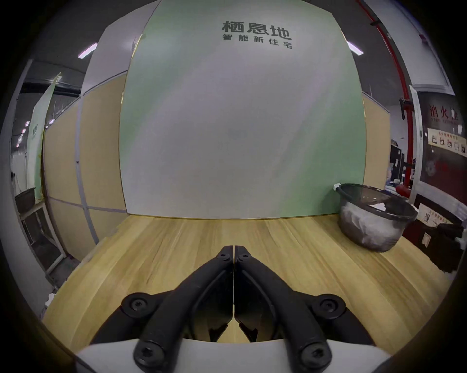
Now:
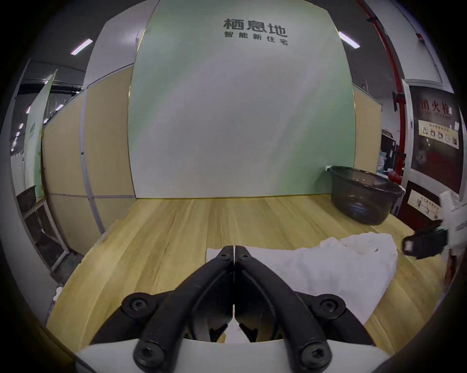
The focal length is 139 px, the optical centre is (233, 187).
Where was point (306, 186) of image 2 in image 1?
[312, 207]
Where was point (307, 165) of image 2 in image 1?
[313, 183]
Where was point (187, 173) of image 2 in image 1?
[180, 190]
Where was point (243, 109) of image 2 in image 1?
[243, 120]
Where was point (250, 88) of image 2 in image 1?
[251, 95]
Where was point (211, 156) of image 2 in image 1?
[205, 172]
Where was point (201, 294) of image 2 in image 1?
on the gripper
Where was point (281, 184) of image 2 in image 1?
[283, 204]
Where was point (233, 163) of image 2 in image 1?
[230, 181]
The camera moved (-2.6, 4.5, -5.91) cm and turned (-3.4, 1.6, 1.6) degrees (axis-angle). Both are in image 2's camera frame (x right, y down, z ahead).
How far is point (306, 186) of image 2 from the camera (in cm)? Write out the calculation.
In image 1: (312, 207)
Lens distortion: too large to triangulate
Estimated depth ≈ 60.2 cm
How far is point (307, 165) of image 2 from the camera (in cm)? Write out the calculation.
In image 1: (313, 183)
Lens distortion: too large to triangulate
Estimated depth ≈ 57.0 cm
